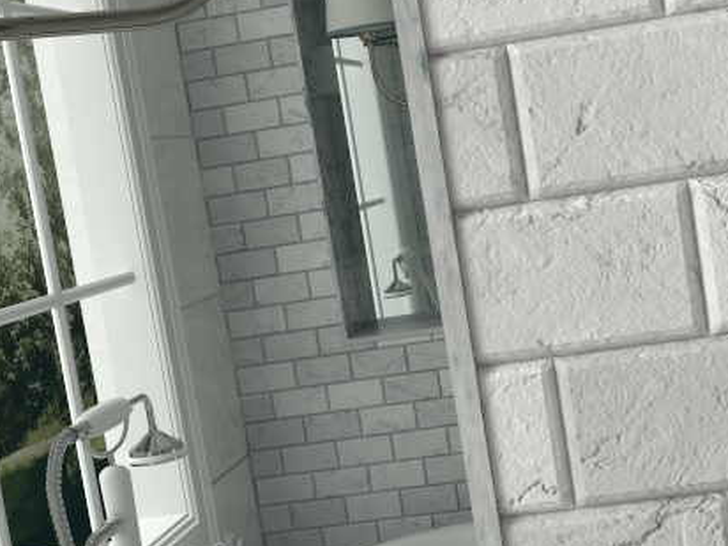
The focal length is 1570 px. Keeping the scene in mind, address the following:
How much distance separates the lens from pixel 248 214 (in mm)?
870

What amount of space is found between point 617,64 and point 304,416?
316 millimetres

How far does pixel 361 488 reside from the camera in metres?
0.87

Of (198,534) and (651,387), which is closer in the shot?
(651,387)

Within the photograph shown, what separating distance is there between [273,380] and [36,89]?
0.69ft

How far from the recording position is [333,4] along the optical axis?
85 cm

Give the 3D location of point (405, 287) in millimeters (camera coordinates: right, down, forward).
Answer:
(23, 8, 857)

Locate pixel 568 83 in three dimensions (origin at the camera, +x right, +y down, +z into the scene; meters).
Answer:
(0.08, -0.08, 0.65)

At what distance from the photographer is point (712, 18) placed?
636mm

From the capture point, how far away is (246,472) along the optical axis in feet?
2.90

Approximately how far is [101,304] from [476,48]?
323 mm

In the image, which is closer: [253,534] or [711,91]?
[711,91]

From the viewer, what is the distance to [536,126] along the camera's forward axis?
2.14ft

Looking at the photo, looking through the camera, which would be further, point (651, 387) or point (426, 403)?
point (426, 403)

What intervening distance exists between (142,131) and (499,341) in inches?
11.7

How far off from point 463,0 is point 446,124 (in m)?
0.05

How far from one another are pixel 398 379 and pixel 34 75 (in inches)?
10.4

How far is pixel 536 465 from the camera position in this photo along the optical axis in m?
0.67

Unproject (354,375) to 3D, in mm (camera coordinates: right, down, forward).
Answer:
(-5, 57, 867)

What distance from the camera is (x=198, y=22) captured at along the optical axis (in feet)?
2.83

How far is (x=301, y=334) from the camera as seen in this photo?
87 centimetres
